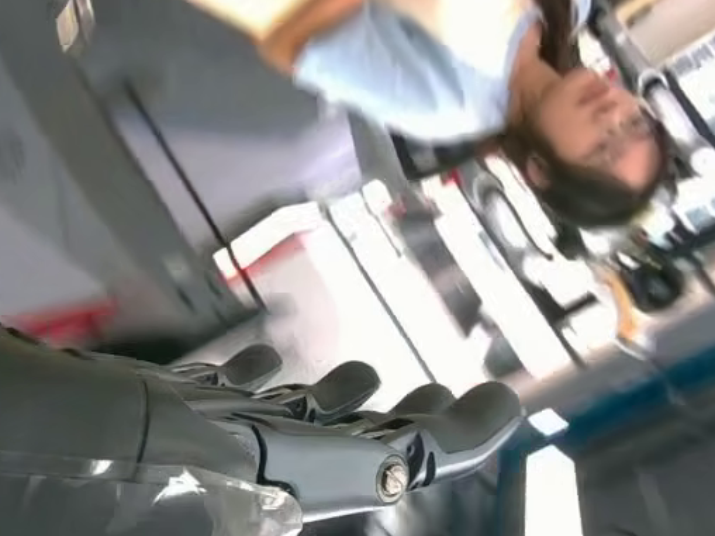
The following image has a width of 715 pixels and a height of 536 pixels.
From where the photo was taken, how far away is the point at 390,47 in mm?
773

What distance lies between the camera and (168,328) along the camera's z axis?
1.10 m

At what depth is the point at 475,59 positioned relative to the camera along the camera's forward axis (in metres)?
0.82

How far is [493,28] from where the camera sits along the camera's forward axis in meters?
0.83
